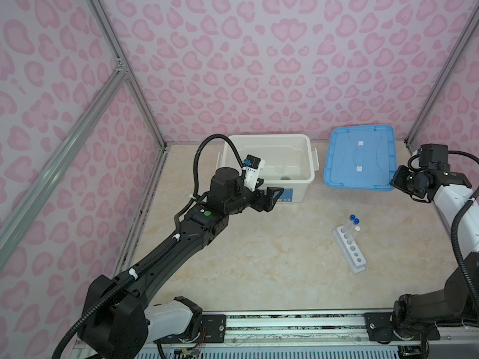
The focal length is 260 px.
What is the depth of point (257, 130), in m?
1.211
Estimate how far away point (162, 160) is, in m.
1.200
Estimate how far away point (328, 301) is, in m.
0.798
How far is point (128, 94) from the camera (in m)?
1.007
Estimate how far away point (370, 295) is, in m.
0.811
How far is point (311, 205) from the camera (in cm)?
101.7
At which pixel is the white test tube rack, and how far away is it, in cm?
(357, 263), 82.7 cm
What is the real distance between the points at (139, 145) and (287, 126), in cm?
64.4
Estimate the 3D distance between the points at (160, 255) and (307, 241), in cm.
56.6
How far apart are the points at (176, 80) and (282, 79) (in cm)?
41.5
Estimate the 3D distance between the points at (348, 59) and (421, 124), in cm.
47.5
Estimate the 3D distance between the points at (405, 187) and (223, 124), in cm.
78.4
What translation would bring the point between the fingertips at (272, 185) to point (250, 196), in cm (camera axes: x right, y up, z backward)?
-6.0, -2.1, 9.7
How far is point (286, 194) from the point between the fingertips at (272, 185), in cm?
17.3
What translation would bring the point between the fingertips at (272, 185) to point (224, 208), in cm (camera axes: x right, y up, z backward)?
-11.4, -3.9, 17.8
